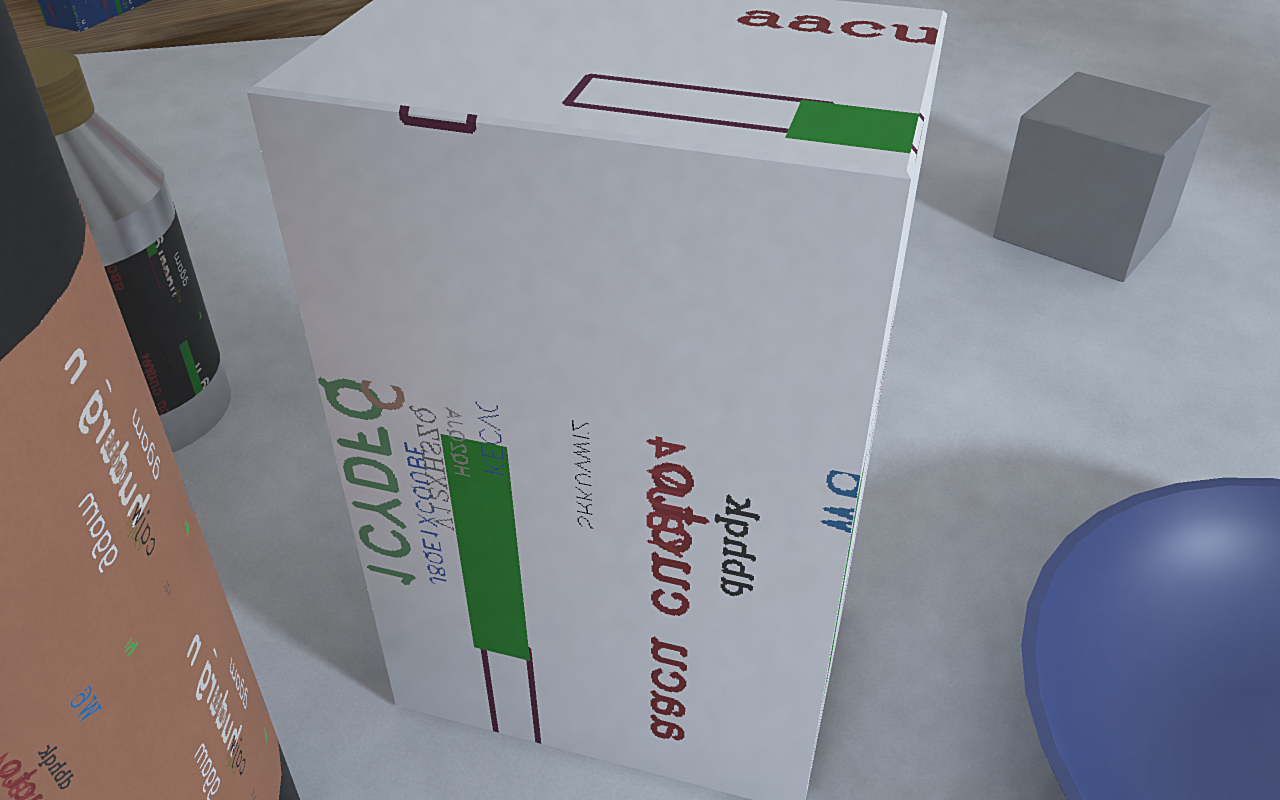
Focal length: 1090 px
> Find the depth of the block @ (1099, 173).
0.394 m
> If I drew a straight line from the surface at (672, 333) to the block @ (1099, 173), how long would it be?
0.285 m
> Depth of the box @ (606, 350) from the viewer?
0.176 m
